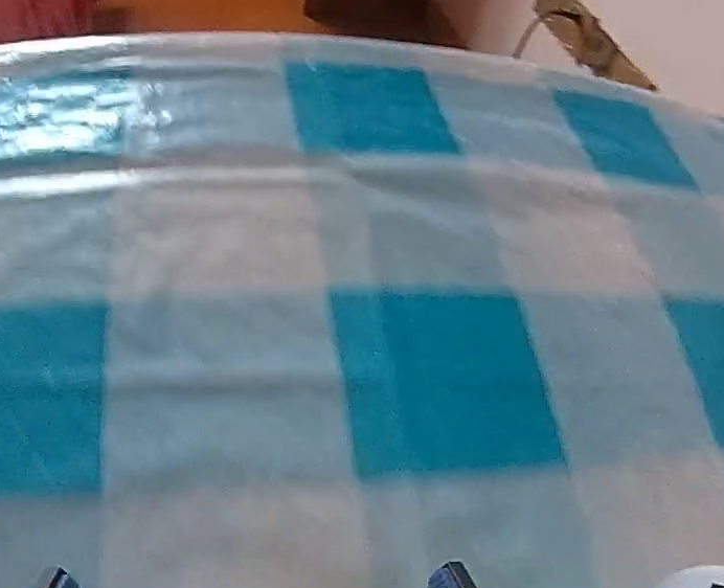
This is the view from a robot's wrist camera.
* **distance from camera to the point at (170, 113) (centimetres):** 20.7
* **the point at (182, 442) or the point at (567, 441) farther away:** point at (567, 441)
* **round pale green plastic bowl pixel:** Can't see any round pale green plastic bowl
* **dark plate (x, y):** Not in the image
